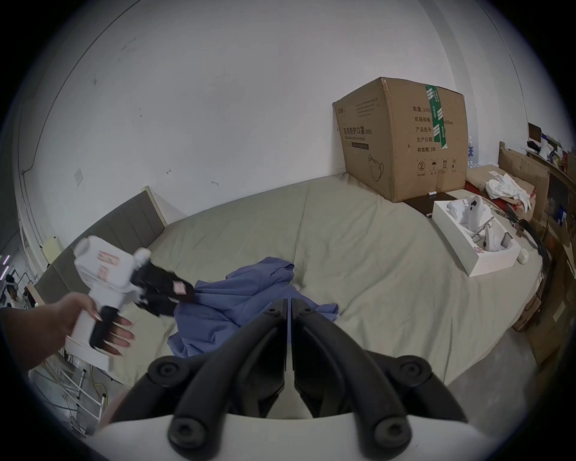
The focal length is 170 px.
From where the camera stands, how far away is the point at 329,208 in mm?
688

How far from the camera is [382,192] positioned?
2.231ft

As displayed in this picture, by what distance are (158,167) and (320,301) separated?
1.41 metres

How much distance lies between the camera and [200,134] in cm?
94.1

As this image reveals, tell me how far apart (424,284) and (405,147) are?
504 millimetres

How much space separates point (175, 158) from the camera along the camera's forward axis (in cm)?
99.8

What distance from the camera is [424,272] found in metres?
0.31

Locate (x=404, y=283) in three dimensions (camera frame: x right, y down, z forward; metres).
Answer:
(0.255, 0.115, 0.305)

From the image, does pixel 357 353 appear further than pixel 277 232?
No

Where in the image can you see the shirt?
[249, 287]

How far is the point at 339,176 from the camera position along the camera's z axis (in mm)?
1050

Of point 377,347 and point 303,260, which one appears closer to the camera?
point 377,347

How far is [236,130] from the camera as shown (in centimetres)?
96.0

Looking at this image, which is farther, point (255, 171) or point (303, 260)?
point (255, 171)

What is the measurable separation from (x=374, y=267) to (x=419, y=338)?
203 mm

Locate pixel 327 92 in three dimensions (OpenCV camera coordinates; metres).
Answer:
(0.261, -0.907, 0.856)

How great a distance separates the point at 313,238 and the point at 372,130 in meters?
0.54

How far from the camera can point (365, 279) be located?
349mm
